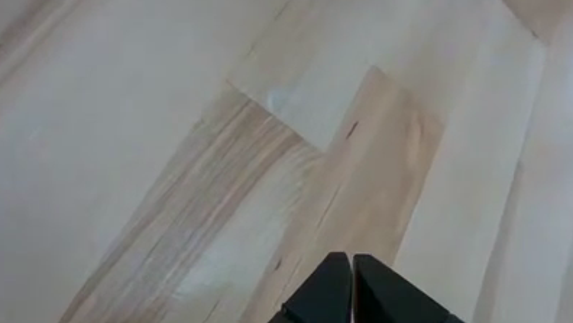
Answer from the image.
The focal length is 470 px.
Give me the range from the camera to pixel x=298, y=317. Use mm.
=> 71 millimetres or so.
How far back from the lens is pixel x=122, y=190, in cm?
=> About 13.5 centimetres.
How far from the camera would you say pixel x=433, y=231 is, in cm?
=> Roughly 18.1 centimetres.
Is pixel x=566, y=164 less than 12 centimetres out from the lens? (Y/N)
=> N.
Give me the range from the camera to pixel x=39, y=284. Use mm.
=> It's 121 millimetres away.
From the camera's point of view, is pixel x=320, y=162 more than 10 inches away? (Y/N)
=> N.
